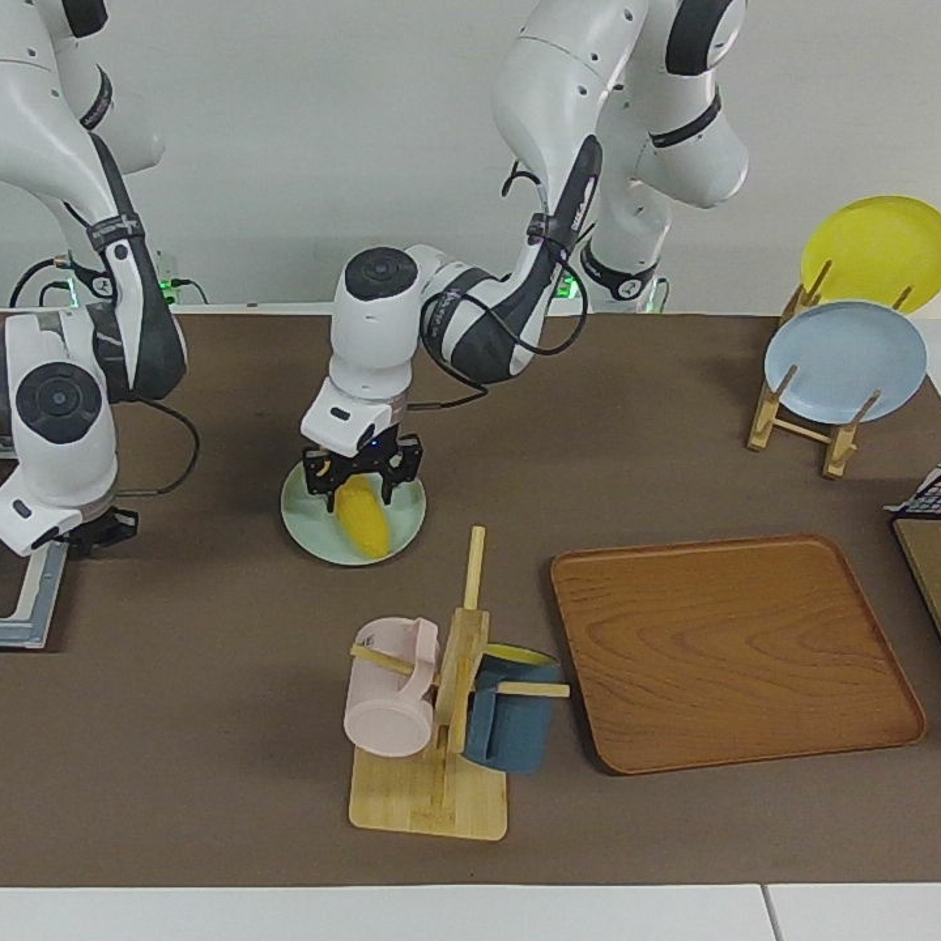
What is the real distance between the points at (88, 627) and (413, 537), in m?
0.402
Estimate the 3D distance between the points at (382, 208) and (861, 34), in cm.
99.1
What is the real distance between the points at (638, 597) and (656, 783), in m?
0.214
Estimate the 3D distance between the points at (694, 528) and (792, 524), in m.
0.132
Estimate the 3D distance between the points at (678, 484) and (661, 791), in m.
0.404
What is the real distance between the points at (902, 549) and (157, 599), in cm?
93.0
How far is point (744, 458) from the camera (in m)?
1.094
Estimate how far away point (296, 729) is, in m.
0.874
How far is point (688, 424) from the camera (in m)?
1.124
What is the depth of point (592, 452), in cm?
109.8
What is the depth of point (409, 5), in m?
1.470
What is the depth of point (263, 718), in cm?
88.0
